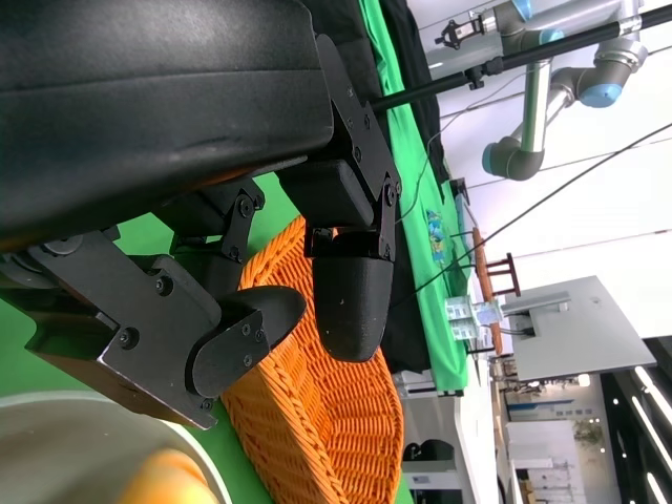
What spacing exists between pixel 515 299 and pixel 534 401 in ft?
11.876

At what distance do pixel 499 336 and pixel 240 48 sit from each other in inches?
42.97

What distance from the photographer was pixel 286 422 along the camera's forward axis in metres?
0.278

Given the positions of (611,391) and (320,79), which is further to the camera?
(611,391)

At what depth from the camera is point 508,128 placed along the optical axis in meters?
1.820

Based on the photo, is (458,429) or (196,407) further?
(458,429)

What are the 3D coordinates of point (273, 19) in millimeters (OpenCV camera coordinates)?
(-13, -44, 76)

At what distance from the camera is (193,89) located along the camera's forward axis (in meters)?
0.062

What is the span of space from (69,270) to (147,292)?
0.052ft

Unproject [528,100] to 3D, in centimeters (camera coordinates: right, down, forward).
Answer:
(57.1, -47.0, 125.2)

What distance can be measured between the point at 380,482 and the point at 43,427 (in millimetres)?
345

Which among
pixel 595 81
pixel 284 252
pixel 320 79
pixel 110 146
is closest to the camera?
pixel 110 146

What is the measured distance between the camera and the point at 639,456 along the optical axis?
4.399 meters

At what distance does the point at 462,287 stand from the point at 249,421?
0.945 meters

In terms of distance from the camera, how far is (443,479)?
1.150m

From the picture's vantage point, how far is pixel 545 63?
118.6 centimetres

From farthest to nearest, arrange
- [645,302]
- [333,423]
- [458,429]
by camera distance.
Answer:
[645,302]
[458,429]
[333,423]

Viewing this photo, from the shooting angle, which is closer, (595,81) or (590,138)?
(595,81)

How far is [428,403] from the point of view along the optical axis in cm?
233.0

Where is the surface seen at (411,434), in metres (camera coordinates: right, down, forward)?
(0.382, 1.018, 2.296)

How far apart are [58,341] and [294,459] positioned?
258 mm

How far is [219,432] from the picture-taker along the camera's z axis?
1.063 ft

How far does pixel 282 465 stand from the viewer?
12.50 inches
